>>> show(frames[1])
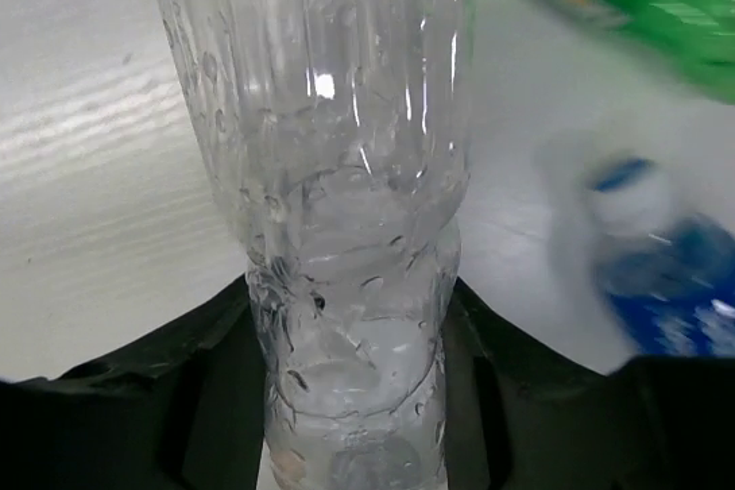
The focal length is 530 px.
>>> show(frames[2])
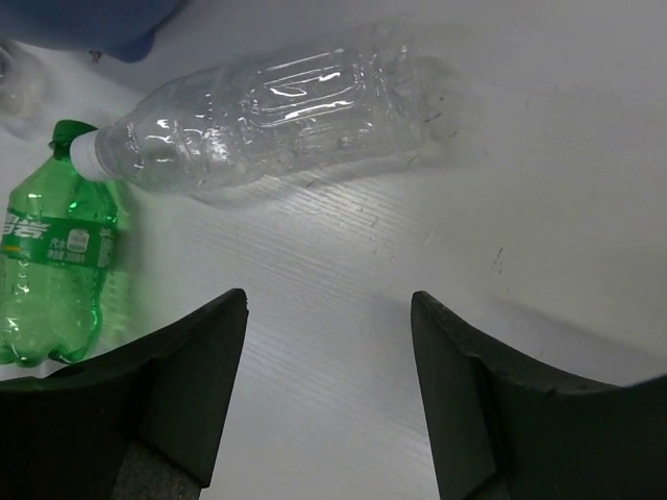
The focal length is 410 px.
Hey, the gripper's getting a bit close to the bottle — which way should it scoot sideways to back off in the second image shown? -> right
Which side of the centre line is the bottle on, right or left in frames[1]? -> right
